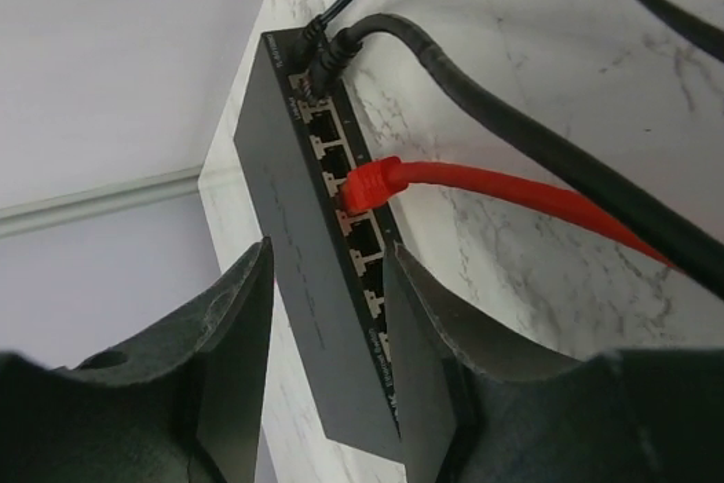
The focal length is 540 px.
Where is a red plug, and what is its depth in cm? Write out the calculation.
Position in the image: (369, 186)
Edges: (364, 164), (380, 205)
Apparent size = √((380 − 364)² + (205 − 164)²) = 44 px
Actual size ≈ 1.4 cm
Depth = focal length × actual size ÷ apparent size = 540 × 1.4 ÷ 44 = 17.2 cm
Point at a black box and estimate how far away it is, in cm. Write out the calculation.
Position in the image: (299, 147)
Edges: (269, 32), (398, 458)
Apparent size = √((398 − 269)² + (458 − 32)²) = 445 px
Actual size ≈ 15.6 cm
Depth = focal length × actual size ÷ apparent size = 540 × 15.6 ÷ 445 = 18.9 cm
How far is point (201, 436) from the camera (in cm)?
6.8
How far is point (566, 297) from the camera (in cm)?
12.2
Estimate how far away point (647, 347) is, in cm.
10.5
